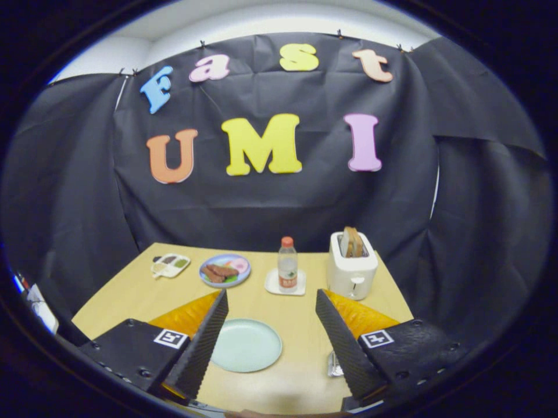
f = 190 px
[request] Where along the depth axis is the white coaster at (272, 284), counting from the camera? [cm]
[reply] 61.2 cm.
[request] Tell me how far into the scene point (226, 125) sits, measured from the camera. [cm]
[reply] 79.3 cm.
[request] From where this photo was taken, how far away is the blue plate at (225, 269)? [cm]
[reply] 66.2 cm.
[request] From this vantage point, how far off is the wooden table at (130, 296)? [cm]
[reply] 47.1 cm.
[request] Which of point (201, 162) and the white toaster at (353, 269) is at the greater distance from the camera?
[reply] Point (201, 162).
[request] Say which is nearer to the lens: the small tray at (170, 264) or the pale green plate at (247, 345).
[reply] The pale green plate.
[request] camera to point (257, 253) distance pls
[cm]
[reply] 83.4 cm.
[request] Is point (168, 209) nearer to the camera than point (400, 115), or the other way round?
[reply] Point (400, 115).
